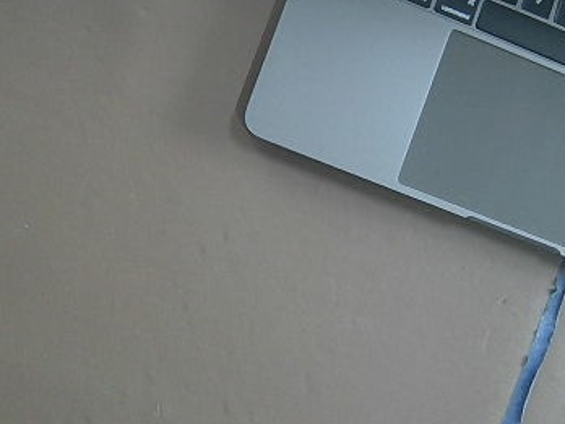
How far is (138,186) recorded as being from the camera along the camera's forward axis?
374mm

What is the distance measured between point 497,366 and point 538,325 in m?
0.031

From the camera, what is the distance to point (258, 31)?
0.382 m

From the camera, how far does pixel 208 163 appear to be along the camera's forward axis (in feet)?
1.245

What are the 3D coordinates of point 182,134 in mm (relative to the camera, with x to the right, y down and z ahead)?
(-50, -39, 377)

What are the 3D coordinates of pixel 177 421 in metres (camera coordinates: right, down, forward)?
(-0.052, 0.104, 0.381)

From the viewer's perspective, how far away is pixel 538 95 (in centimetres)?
40.3

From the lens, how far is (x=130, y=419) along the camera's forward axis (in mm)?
376

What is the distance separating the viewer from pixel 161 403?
0.379m

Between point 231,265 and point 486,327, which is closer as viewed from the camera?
point 231,265

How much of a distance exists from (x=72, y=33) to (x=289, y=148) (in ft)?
0.403

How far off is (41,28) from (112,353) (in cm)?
16.5

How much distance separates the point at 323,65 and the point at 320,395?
168 millimetres

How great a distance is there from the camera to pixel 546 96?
0.404m

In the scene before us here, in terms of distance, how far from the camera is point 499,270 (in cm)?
40.8

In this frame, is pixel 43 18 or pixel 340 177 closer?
pixel 43 18

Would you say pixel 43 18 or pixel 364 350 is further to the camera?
pixel 364 350

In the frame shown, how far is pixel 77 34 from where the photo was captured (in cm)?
36.6

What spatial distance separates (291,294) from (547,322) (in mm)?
139

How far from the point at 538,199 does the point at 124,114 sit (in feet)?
0.719

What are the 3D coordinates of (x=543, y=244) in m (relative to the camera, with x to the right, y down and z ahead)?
(0.136, 0.017, 0.407)
